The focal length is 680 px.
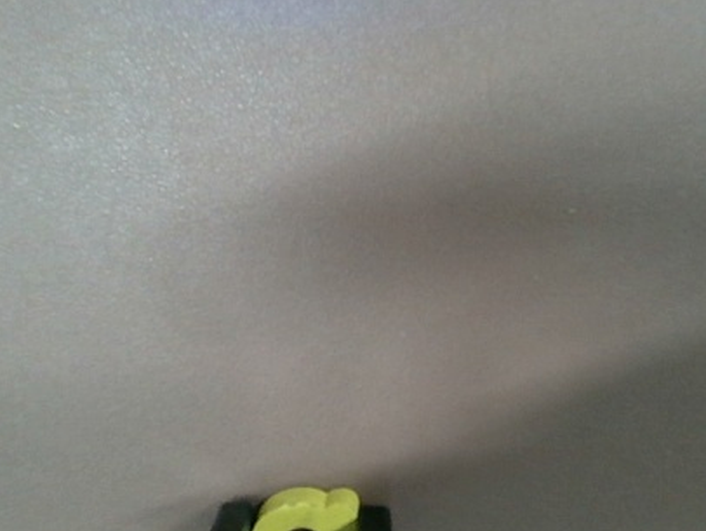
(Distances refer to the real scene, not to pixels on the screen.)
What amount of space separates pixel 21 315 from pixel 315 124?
81mm

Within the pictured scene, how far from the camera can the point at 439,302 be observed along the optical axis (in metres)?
0.147

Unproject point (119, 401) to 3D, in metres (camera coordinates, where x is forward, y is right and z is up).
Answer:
(0.155, -0.055, -0.032)

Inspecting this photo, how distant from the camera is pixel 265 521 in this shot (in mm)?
147

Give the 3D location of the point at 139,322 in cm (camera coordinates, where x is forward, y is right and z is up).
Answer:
(15.2, -4.8, -1.3)

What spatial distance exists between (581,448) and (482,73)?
0.085 metres

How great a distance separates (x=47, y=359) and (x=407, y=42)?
10.7 cm

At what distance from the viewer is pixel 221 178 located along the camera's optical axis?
14.7 centimetres

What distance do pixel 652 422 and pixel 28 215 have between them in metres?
0.147

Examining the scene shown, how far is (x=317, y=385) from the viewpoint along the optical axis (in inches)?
5.98

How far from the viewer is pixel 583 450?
150 mm

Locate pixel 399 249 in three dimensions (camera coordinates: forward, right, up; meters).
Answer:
(0.146, 0.010, 0.003)

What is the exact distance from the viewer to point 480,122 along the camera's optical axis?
0.464 ft

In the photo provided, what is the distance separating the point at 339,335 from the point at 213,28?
70mm

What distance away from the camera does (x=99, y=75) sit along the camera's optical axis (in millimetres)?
145

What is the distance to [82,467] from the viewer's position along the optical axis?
0.520 feet

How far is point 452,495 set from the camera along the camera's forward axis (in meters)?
0.154

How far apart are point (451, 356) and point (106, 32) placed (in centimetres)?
10.1
